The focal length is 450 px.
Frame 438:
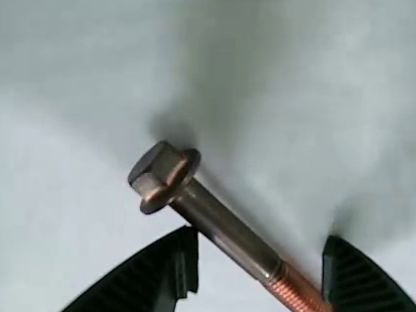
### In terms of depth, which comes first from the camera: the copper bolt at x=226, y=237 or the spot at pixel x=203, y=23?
Going with the spot at pixel x=203, y=23.

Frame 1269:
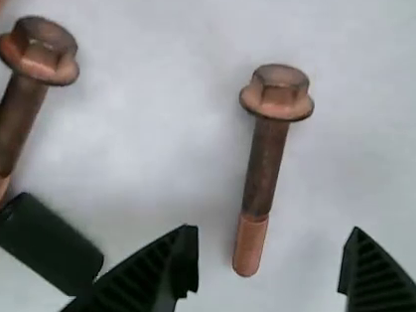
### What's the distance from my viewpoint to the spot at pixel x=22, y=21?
The camera is 117 millimetres from the spot at pixel x=22, y=21.

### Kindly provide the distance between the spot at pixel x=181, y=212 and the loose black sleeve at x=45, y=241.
Around 45 millimetres, point to point.

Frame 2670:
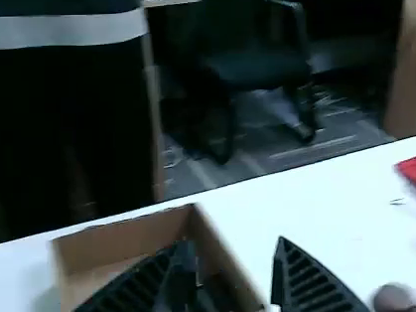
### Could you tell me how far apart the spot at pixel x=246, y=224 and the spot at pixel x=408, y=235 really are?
Straight line: 181 millimetres.

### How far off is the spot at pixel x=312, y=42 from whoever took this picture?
Maybe 2443 millimetres.

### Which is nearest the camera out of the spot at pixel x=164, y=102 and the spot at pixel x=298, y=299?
Looks like the spot at pixel x=298, y=299.

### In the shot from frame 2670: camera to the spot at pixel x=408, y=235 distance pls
Roughly 493 millimetres from the viewpoint.

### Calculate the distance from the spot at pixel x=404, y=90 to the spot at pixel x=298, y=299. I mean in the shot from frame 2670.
It comes to 2115 millimetres.

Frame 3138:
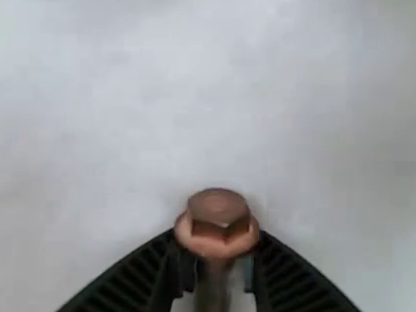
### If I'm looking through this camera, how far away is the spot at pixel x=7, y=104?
That's 109 millimetres.

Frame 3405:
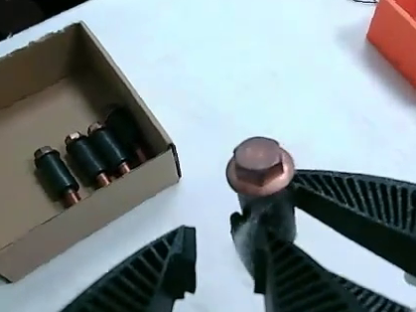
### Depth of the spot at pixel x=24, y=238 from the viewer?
Around 304 millimetres.

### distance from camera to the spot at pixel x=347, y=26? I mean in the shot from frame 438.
I'd estimate 84 millimetres.

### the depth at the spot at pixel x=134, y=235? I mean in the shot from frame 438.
Depth: 148 millimetres.

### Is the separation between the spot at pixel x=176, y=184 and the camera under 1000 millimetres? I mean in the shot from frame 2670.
no

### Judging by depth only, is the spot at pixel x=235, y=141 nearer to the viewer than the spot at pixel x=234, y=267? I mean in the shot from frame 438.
yes

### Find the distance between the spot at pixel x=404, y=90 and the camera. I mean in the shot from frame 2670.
The depth is 2004 millimetres.

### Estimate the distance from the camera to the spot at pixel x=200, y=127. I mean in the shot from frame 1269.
The camera is 140 millimetres from the spot at pixel x=200, y=127.

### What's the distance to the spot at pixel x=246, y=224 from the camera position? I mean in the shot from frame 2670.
It's roughly 519 millimetres from the lens.

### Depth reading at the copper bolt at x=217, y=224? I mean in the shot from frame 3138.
Maybe 115 millimetres.

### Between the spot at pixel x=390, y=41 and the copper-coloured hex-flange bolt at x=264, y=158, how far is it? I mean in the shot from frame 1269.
49 millimetres or so.

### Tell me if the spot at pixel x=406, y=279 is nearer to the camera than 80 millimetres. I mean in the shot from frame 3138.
no

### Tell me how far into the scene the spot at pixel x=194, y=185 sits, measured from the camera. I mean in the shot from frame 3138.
Depth: 123 millimetres.

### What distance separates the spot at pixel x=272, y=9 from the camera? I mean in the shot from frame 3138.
About 106 millimetres from the camera.

